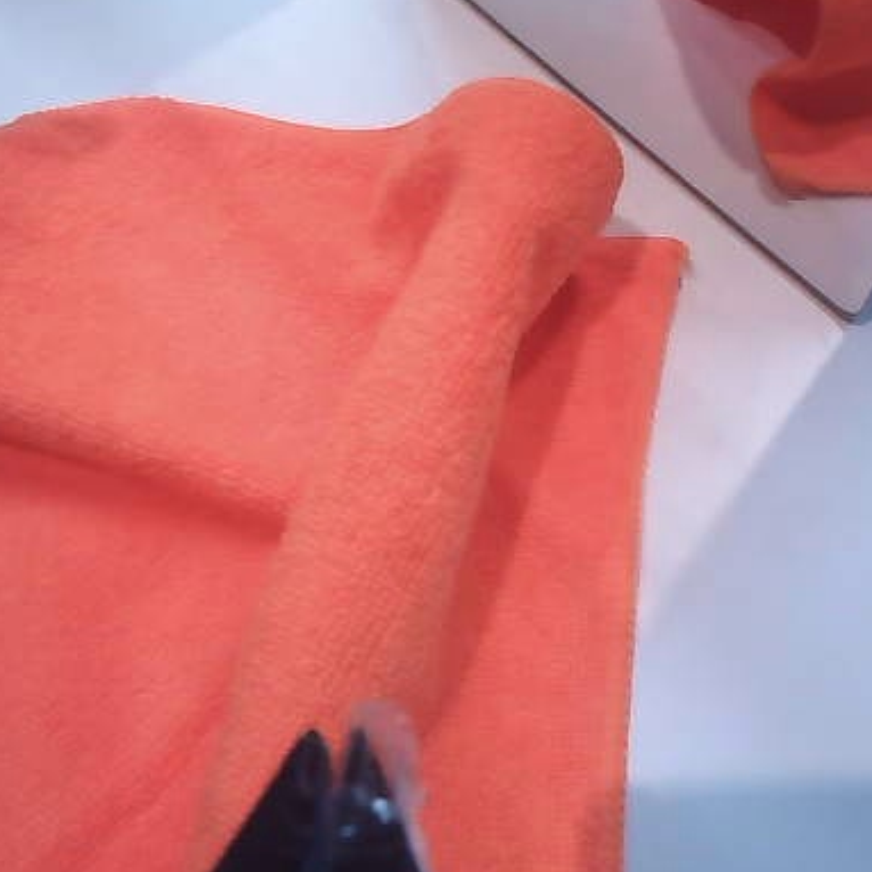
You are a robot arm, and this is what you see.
Estimate the straight-line distance from the gripper tips to the cloth near 212,429. Use mm. I estimate 162 millimetres.
